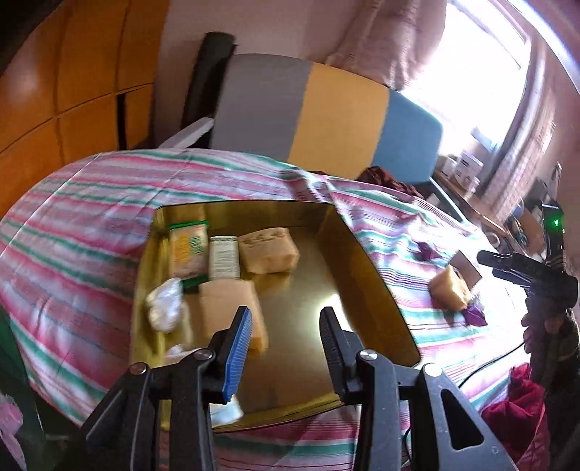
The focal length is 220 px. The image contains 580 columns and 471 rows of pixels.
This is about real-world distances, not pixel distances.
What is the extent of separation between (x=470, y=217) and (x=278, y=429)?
1227 millimetres

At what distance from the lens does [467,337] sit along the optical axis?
0.932 feet

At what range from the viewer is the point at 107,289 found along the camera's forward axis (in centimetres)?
21.6

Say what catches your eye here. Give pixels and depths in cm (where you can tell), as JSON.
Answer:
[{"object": "gold tin", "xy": [366, 261], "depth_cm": 28.1}, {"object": "striped bedspread", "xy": [90, 232]}, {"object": "striped headboard", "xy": [326, 116], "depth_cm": 82.4}]

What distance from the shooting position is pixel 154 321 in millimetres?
176

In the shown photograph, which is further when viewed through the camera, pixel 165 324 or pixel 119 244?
pixel 119 244

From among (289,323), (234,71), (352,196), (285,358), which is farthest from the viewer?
(234,71)

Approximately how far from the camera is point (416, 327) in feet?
0.90

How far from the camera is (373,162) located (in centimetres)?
92.8

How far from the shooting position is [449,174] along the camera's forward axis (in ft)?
3.62

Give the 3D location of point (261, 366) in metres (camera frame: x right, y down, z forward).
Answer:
(-0.025, 0.118, 0.208)

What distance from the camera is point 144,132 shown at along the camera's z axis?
0.94 m

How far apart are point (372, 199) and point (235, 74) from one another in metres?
0.82

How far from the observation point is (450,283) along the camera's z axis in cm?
30.5

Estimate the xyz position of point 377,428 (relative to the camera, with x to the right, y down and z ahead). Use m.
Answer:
(0.024, 0.045, 0.040)

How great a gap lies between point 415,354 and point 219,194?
0.40m

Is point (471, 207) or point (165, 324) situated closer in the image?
point (165, 324)

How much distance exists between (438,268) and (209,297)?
1.488 feet
